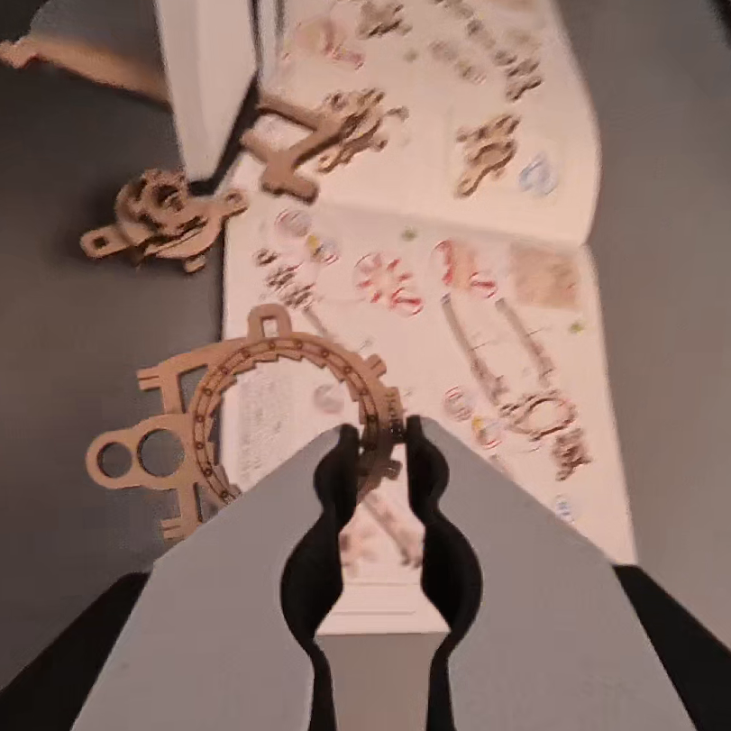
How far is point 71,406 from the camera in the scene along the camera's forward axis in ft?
0.705

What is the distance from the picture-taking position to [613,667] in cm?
7.5

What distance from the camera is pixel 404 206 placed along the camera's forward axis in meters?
0.281

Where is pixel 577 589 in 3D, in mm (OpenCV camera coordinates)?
(27, 29, 87)

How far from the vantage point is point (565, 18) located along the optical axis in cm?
36.6

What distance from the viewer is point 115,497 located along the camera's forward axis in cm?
20.5

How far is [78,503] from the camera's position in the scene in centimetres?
20.2

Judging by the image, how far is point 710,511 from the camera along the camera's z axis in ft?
0.856

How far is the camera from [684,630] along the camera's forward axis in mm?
80

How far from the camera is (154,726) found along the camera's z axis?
7.0 cm
